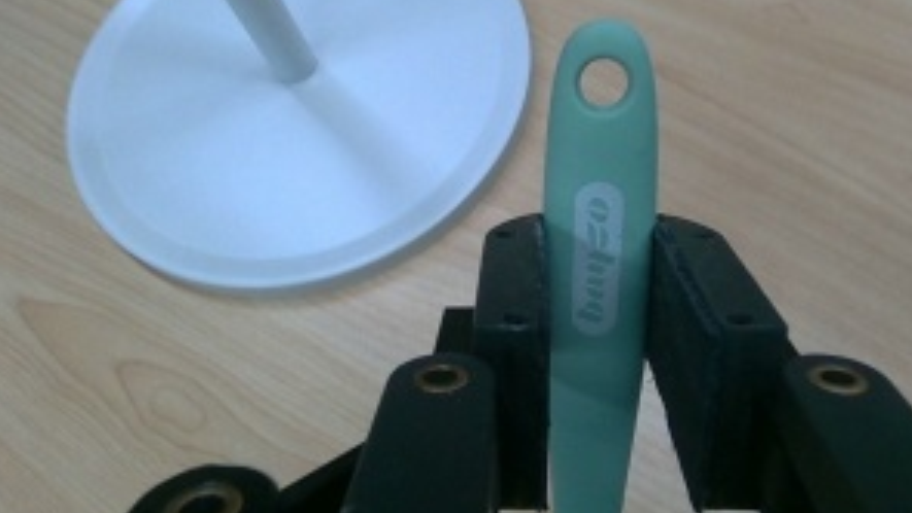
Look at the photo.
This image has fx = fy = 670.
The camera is 24.7 cm above the work surface.
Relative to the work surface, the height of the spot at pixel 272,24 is 4.4 cm.
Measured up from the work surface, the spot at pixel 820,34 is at 0.0 cm.
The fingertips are 14.2 cm off the work surface.
